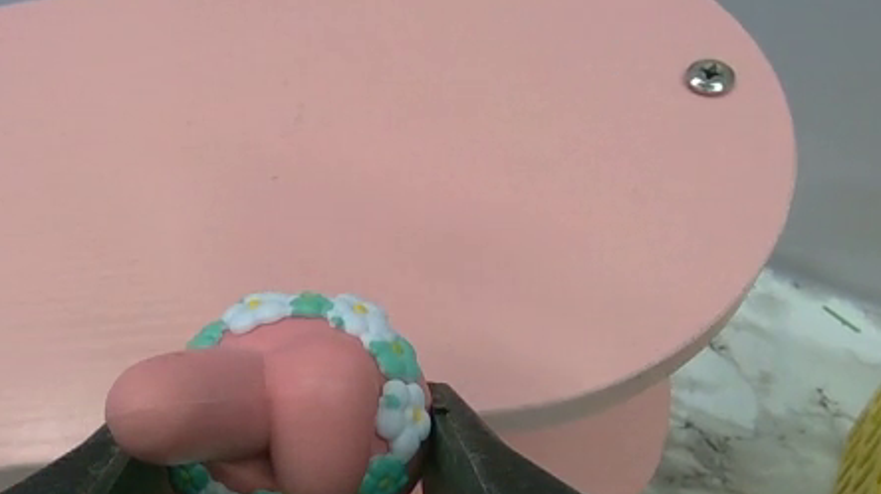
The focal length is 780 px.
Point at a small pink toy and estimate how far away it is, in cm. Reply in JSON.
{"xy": [286, 423], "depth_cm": 10.8}
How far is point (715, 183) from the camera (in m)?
0.198
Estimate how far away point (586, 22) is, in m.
0.233
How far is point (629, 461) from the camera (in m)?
0.329
